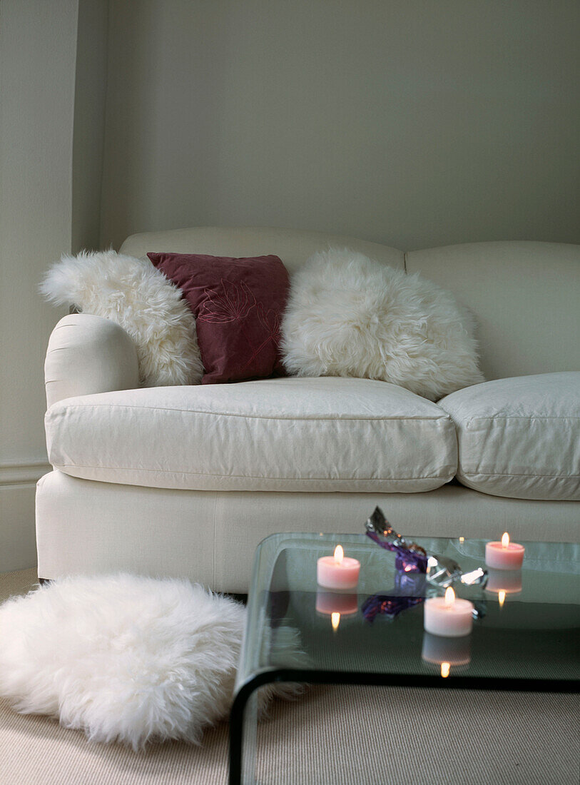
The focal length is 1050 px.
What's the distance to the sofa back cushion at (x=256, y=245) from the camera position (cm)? 276.6 centimeters
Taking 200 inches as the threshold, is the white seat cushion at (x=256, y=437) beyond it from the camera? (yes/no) no
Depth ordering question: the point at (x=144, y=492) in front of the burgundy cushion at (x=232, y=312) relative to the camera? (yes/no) yes
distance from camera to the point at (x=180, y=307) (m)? 2.444 meters
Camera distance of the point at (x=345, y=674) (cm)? 140.8 centimeters
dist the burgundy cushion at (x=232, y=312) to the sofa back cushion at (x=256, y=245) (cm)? 37.2 centimeters
